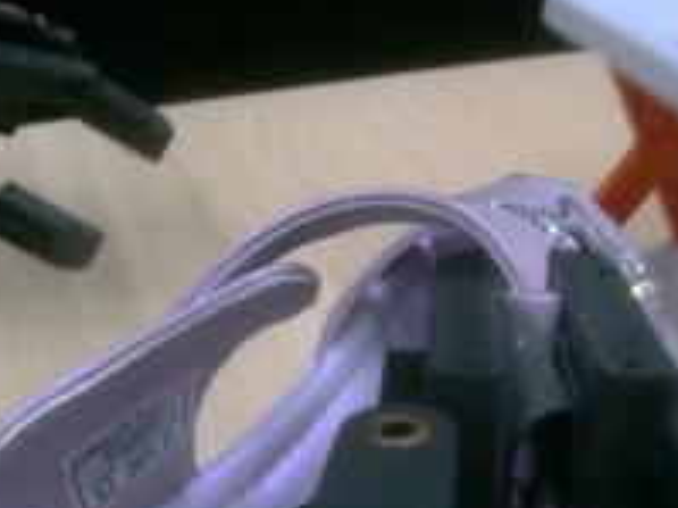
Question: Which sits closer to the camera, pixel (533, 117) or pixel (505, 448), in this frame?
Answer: Should be pixel (505, 448).

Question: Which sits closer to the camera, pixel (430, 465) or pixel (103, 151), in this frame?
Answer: Should be pixel (430, 465).

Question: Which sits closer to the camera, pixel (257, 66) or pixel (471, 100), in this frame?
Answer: Should be pixel (471, 100).

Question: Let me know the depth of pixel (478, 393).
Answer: 7.9 centimeters or so.

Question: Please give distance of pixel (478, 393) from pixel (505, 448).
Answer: 0.8 centimeters

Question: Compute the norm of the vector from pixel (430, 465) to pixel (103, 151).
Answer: It's about 43.8 centimeters.

